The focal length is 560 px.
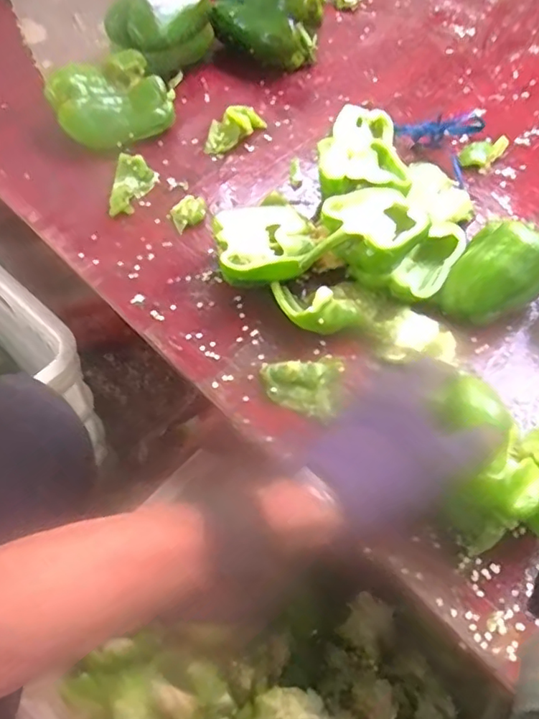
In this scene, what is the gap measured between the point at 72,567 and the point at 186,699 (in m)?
0.234

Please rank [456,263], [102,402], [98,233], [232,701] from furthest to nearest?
[102,402] → [98,233] → [456,263] → [232,701]

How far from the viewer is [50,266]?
106.5 cm

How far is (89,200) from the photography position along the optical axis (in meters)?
0.569

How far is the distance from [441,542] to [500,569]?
0.039m

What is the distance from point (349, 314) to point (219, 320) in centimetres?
11.1

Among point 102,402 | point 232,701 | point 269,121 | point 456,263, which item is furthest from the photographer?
point 102,402

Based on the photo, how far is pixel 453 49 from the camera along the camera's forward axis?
29.50 inches

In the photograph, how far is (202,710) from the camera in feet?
1.363

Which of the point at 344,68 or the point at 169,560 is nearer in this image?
the point at 169,560

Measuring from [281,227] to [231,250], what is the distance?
51 millimetres

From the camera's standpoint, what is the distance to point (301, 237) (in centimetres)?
48.7

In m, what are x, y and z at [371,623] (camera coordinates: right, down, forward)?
(0.092, 0.238, 0.495)

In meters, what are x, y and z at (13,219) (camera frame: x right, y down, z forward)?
(-0.477, -0.260, 1.057)

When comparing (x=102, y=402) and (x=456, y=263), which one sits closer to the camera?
(x=456, y=263)

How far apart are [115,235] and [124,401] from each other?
1.267 feet

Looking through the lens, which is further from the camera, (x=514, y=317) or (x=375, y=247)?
(x=514, y=317)

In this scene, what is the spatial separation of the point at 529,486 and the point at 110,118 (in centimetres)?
53.2

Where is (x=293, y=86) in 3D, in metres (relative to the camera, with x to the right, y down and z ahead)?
(0.028, -0.329, 0.699)

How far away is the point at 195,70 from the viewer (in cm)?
70.4

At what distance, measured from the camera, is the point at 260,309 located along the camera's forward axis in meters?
0.486

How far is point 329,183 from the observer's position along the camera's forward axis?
495 mm

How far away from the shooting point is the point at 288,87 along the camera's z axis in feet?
2.290
